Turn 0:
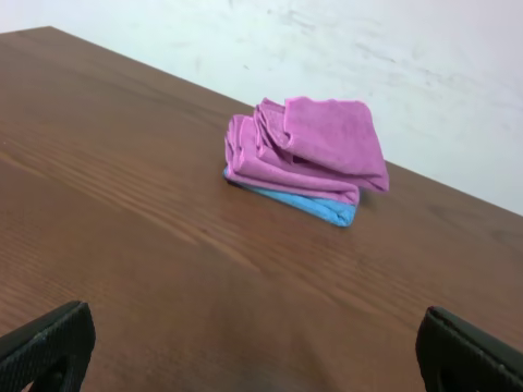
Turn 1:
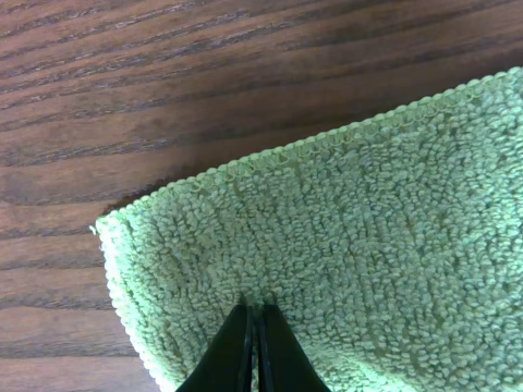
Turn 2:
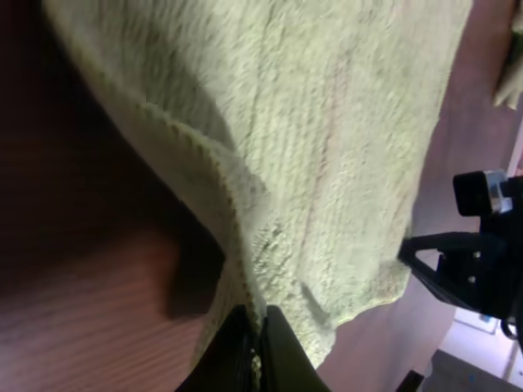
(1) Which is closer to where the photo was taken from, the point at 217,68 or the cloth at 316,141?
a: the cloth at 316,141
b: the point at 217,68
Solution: b
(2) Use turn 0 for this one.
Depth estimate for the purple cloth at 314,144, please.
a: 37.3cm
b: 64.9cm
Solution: a
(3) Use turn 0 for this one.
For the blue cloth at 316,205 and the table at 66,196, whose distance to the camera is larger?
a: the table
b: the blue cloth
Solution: b
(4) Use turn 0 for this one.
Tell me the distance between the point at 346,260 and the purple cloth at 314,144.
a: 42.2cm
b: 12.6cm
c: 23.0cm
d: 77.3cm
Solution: b
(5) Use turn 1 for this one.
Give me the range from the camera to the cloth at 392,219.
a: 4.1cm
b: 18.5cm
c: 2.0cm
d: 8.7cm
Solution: d
